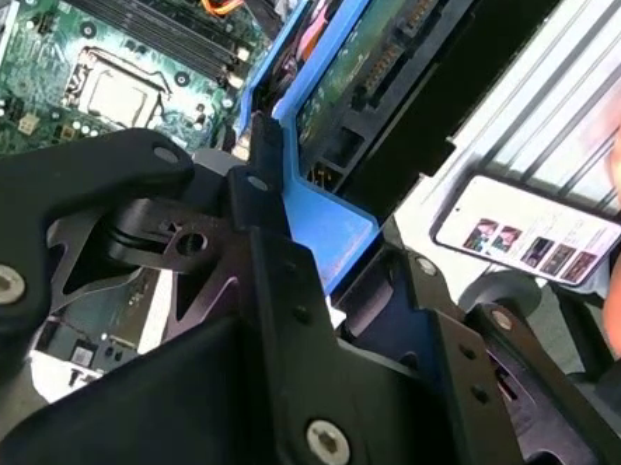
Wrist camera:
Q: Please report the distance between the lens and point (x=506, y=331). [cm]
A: That's 11.9 cm.
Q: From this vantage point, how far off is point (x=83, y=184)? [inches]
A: 3.4 in from the camera.
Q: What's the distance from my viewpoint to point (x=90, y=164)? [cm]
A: That's 9.2 cm.
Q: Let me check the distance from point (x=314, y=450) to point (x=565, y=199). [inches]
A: approx 19.3 in
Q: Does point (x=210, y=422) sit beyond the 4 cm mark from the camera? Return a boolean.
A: true
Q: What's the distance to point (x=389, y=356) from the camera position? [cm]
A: About 11.1 cm.
